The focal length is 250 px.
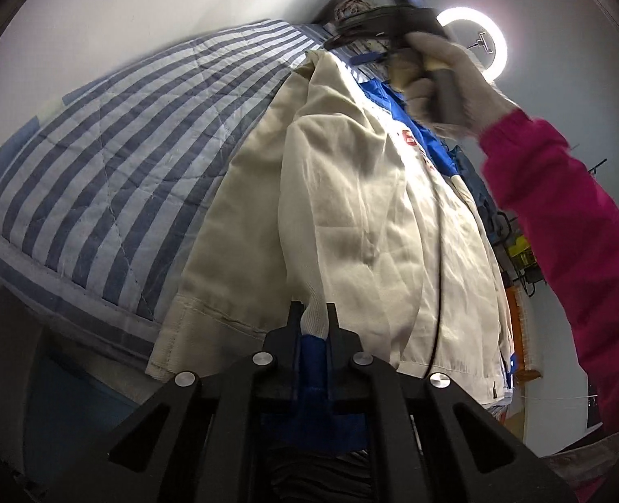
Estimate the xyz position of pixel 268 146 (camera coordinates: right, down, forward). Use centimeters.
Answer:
(-3.8, -9.6, 21.1)

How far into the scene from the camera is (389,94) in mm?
646

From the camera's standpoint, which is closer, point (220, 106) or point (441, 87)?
point (441, 87)

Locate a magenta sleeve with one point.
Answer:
(562, 217)

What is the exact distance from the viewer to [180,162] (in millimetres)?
162

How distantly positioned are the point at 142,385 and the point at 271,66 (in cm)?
40.8

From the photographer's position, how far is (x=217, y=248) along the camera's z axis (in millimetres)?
151

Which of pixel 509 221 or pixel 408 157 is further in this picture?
pixel 509 221

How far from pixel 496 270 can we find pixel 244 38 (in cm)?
87.3

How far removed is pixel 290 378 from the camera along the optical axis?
0.074 m

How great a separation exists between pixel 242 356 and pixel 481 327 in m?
0.452

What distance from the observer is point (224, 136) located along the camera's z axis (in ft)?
0.649

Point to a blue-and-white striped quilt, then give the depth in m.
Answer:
(119, 168), 0.129 m

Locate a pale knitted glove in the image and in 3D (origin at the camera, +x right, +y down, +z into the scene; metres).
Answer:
(481,96), at (0.166, -0.149, 0.163)

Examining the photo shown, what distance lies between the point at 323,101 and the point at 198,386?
28.6 centimetres

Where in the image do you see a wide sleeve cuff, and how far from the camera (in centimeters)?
(196,327), 12.5 centimeters

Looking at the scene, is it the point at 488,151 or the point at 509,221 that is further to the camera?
the point at 509,221

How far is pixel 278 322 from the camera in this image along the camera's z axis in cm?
15.3

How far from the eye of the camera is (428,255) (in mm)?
337

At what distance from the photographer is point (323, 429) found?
0.089m

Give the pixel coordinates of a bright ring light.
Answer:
[472,42]

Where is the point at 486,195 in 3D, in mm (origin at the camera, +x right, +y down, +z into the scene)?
(687, -215, 777)
